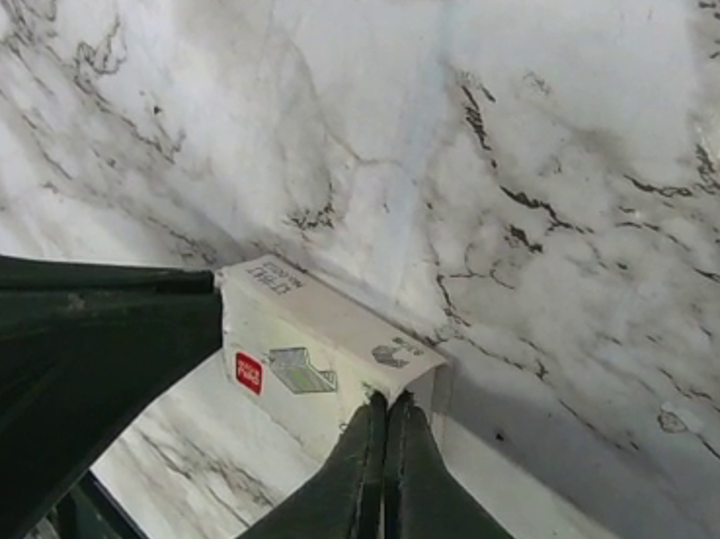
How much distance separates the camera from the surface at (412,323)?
15.3 cm

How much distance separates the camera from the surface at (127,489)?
32.0 cm

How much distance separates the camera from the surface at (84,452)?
17.1 cm

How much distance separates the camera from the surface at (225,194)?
18.6 cm

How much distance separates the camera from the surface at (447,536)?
8.2 cm

